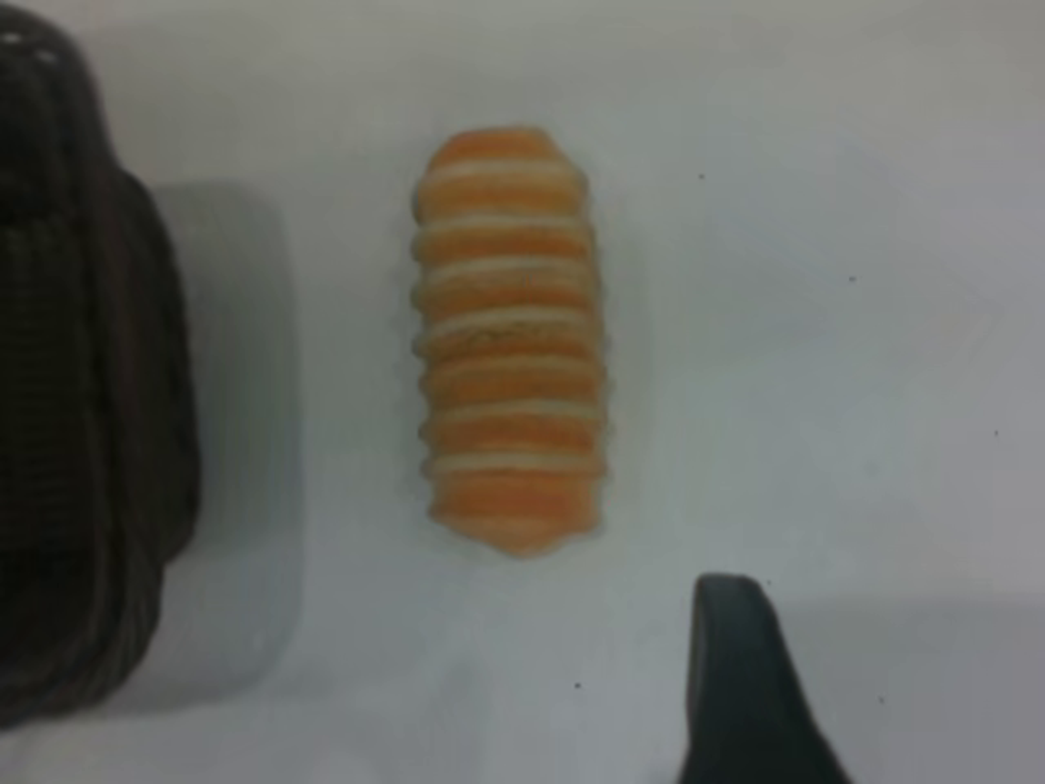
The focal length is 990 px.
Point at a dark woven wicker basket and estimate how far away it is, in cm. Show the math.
Location: (100, 456)
Opposite edges: (99, 110), (99, 699)
Size in the image = 699 - 110 = 589 px
Real size ≈ 15.1 cm
Depth = focal length × real size / size in the image = 990 × 15.1 / 589 = 25.4 cm
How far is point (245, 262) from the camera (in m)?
0.385
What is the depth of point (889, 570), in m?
0.316
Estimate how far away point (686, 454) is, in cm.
33.7
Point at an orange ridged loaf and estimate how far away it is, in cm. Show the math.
Location: (506, 294)
Opposite edges: (496, 128), (522, 555)
Size in the image = √((522 - 496)² + (555 - 128)²) = 428 px
Real size ≈ 14.7 cm
Depth = focal length × real size / size in the image = 990 × 14.7 / 428 = 34.0 cm
